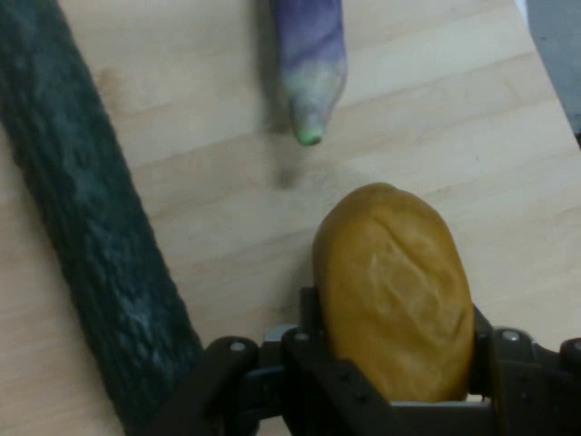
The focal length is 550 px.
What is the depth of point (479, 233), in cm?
21.1
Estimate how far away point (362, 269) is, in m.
0.140
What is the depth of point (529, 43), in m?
0.224
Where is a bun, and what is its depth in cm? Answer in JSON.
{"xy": [392, 290], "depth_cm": 13.7}
